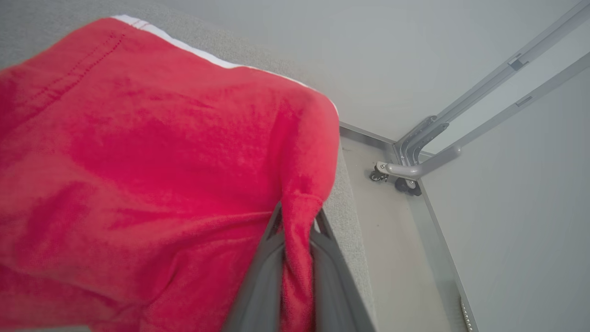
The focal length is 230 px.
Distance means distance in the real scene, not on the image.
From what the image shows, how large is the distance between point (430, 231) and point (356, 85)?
1.867 ft

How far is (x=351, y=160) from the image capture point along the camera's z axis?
2.670ft

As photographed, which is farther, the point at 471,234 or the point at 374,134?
the point at 374,134

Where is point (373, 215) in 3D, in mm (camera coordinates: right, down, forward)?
(255, 98, 728)

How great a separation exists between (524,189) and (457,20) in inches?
16.98

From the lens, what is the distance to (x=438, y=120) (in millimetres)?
780

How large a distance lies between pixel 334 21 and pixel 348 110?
28.1cm

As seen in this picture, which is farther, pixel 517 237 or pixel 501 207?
pixel 501 207

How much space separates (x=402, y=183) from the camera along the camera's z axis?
2.727ft

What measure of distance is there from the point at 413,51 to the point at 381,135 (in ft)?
1.051

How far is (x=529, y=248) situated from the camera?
481 millimetres

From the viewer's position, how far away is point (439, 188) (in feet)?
2.368

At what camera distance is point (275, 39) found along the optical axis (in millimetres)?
550

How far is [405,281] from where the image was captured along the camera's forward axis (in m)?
0.649

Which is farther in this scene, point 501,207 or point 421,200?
point 421,200

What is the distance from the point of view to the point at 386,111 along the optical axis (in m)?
0.758

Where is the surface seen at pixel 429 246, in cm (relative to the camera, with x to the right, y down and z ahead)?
(45.7, 20.8, 76.0)
